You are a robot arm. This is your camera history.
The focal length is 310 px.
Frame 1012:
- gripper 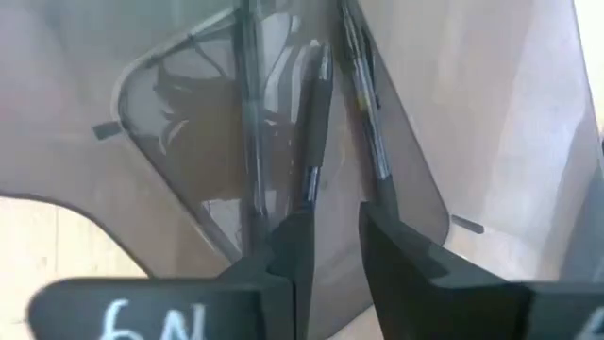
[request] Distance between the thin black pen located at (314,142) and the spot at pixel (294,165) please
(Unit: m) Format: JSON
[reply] {"estimate_m": 0.016}
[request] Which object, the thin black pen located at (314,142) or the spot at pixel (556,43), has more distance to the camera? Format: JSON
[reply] {"estimate": "spot at pixel (556,43)"}
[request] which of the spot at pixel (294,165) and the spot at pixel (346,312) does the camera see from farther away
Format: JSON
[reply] {"estimate": "spot at pixel (346,312)"}
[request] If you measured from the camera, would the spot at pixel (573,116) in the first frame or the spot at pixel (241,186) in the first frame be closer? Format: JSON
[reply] {"estimate": "spot at pixel (241,186) in the first frame"}
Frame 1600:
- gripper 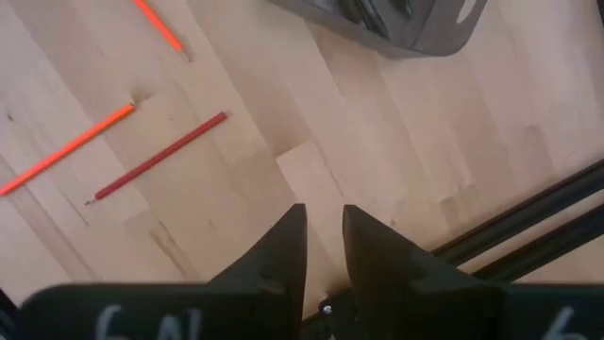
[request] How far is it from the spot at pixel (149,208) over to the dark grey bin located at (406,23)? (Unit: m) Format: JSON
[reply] {"estimate_m": 0.330}
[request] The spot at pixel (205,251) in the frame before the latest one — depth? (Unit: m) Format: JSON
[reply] {"estimate_m": 0.152}
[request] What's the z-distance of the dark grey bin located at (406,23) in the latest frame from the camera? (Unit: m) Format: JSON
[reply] {"estimate_m": 0.310}
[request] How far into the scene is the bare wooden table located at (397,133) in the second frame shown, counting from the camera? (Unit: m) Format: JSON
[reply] {"estimate_m": 0.337}
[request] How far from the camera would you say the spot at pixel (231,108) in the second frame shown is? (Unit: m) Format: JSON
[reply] {"estimate_m": 0.315}
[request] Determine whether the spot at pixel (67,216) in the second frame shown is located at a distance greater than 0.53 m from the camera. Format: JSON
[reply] {"estimate": false}
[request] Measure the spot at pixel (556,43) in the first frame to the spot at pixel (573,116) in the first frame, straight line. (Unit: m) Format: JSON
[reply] {"estimate_m": 0.055}
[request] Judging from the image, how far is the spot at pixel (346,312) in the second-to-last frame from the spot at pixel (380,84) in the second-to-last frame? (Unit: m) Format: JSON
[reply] {"estimate_m": 0.136}
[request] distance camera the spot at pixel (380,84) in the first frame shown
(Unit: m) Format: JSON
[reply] {"estimate_m": 0.164}
